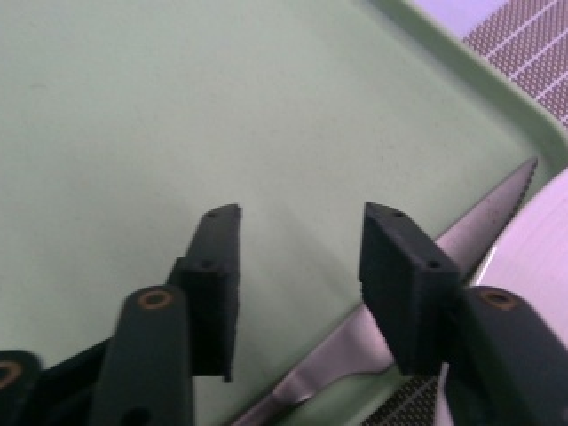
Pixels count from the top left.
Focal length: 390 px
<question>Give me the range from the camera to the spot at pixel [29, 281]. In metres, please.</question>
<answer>0.154 metres</answer>
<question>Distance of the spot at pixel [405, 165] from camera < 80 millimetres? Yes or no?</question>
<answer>no</answer>
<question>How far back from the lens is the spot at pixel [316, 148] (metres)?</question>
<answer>0.158 metres</answer>
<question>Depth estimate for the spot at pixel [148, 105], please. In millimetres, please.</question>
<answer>169 millimetres</answer>
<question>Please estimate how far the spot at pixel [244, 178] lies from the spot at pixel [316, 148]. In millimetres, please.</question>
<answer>32 millimetres</answer>
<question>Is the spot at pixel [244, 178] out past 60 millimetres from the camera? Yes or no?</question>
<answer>yes</answer>
